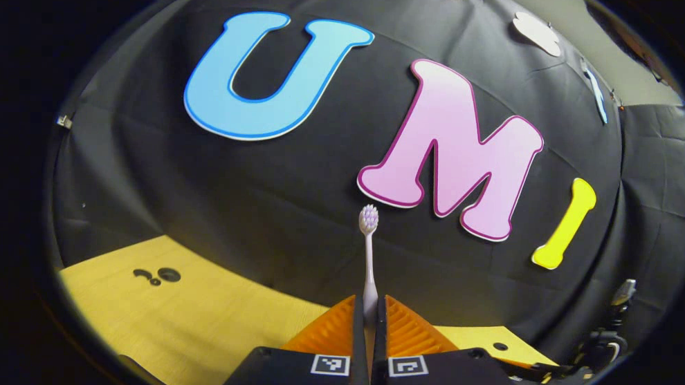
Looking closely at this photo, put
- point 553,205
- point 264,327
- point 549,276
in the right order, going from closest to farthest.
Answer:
point 264,327 → point 553,205 → point 549,276

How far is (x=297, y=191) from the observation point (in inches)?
14.56

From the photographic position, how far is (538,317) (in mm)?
452

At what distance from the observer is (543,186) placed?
0.360 meters

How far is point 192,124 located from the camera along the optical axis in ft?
1.108

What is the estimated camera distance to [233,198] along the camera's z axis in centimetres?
37.8

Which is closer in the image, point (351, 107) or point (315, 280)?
point (351, 107)

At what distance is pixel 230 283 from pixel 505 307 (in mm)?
744

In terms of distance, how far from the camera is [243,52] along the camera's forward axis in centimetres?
30.3

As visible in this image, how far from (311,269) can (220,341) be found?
0.248 m

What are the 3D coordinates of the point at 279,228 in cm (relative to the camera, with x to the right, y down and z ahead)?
(-11.7, 7.4, 39.3)

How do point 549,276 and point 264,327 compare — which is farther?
point 549,276

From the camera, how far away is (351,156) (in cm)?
35.3

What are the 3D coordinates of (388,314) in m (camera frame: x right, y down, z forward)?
(0.024, 0.078, 0.105)

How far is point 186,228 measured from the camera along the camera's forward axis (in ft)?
1.355

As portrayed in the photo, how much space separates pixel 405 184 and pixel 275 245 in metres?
0.273

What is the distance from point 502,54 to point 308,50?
43.8cm
